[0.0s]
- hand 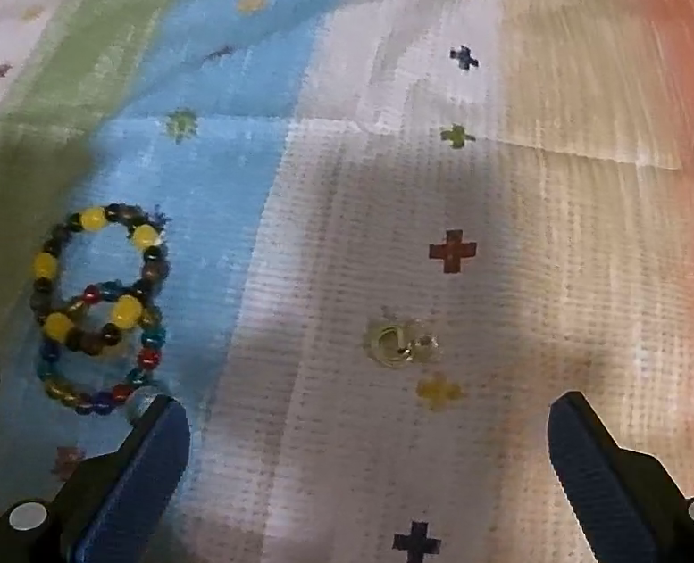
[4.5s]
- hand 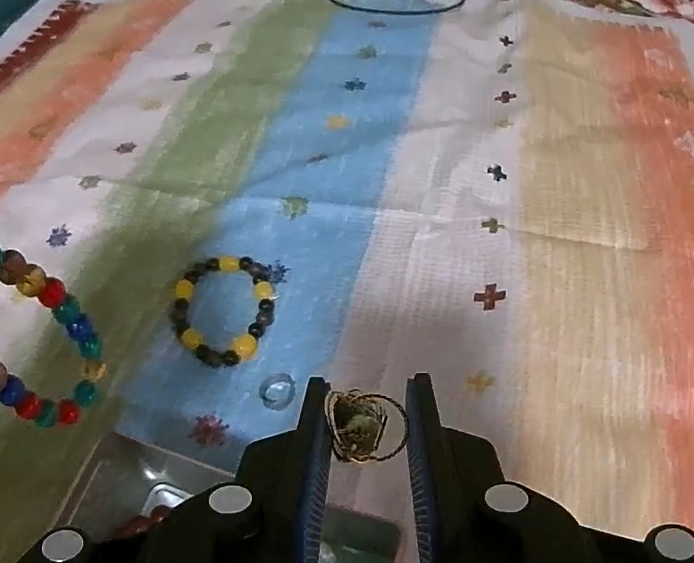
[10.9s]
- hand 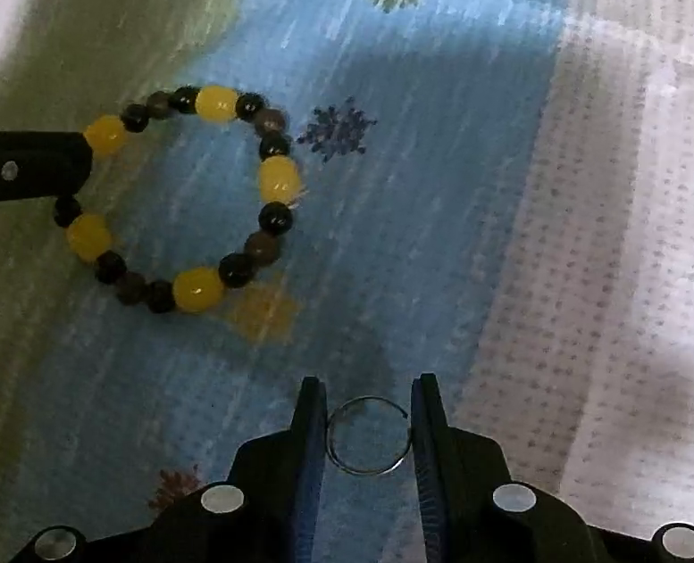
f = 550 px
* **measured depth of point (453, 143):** 6.0 inches
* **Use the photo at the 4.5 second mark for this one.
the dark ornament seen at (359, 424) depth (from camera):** 4.7 inches
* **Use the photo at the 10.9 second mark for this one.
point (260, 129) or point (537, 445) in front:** point (537, 445)
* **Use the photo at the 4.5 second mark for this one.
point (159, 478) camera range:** 9.9 inches
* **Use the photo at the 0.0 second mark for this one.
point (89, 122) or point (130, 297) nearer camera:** point (130, 297)
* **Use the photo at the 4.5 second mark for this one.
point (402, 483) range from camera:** 10.5 inches
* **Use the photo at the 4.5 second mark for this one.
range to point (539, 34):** 21.2 inches
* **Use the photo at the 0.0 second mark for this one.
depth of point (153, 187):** 10.1 inches
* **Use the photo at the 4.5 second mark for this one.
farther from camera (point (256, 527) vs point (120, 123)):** point (120, 123)
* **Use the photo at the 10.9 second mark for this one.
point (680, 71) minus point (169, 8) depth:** -1.6 inches
